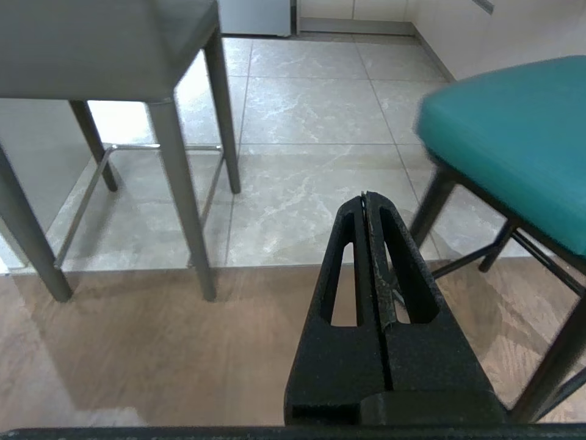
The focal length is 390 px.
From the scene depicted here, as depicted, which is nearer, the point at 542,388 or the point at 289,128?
the point at 542,388

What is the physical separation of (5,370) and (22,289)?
8.65 inches

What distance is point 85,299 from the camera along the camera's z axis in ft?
3.386

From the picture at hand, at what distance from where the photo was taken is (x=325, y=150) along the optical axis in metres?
1.530

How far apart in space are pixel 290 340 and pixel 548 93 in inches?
28.72

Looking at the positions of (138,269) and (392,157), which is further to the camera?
(392,157)

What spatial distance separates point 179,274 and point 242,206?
1.019 ft

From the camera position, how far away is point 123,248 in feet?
3.787

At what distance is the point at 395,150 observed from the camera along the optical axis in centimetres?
153.7

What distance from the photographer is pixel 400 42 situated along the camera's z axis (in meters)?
2.367

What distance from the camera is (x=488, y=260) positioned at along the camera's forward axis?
1.048 m

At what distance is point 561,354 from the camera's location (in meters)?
0.501

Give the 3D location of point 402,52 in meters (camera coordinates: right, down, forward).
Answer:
(0.644, -0.981, 2.264)

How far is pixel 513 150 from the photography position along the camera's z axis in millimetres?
436

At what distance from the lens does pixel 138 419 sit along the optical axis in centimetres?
82.7

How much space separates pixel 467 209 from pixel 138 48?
1083 mm

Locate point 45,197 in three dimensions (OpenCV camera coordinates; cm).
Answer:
(-69.9, -6.4, 119.5)

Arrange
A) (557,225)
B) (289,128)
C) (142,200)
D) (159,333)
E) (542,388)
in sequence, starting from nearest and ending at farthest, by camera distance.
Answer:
1. (557,225)
2. (542,388)
3. (159,333)
4. (142,200)
5. (289,128)

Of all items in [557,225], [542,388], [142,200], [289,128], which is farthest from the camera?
[289,128]

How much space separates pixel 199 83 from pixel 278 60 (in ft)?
1.552

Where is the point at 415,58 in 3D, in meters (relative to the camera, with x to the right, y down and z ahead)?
(0.708, -0.927, 2.210)

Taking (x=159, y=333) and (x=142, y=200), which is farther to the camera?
(x=142, y=200)

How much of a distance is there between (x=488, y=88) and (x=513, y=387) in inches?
26.91
